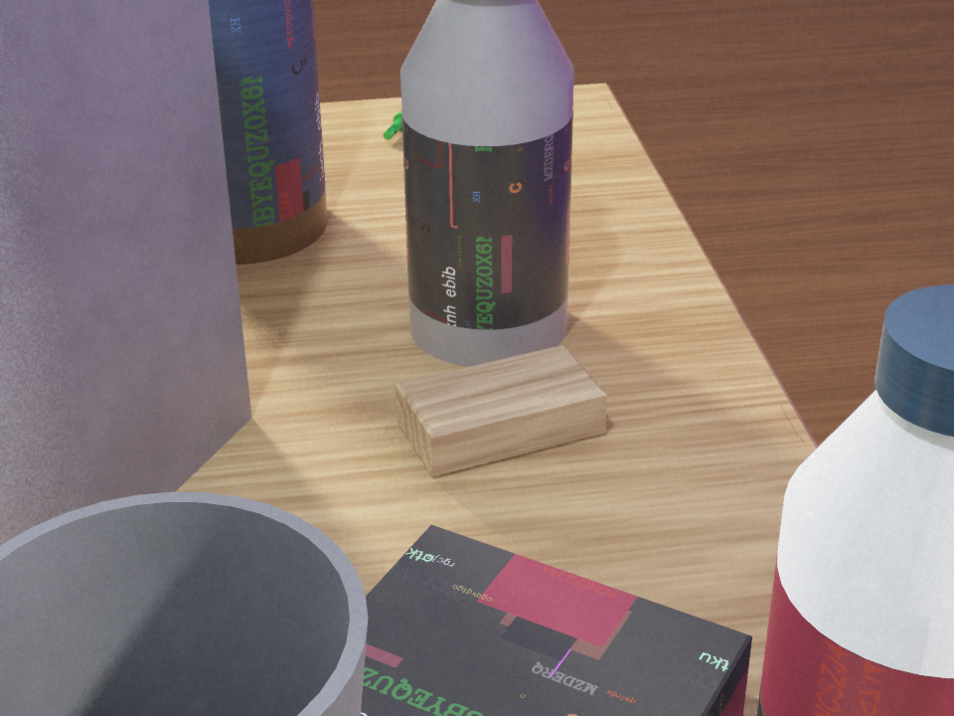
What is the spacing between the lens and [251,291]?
0.557 m

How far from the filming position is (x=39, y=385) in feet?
1.273

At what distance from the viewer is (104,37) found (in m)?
0.380

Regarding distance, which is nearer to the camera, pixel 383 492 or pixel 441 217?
pixel 383 492

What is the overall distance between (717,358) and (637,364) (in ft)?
0.089

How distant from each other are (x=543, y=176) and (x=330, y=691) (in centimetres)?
26.6

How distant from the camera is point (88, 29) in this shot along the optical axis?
37.4 cm

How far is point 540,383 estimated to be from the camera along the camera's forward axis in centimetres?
47.5

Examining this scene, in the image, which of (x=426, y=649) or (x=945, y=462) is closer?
(x=945, y=462)

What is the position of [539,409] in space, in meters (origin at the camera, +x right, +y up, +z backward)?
(0.019, -0.015, -0.465)

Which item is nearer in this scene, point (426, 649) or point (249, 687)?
point (249, 687)

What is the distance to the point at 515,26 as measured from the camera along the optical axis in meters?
0.463

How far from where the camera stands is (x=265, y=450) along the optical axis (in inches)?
18.71

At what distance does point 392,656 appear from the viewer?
0.359 meters

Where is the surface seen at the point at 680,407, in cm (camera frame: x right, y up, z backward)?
(6.4, -1.6, -49.3)

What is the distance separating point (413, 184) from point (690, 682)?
20.2cm

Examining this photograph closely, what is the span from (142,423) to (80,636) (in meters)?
0.150

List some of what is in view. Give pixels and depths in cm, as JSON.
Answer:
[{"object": "bolt", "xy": [394, 126], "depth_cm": 66.2}]
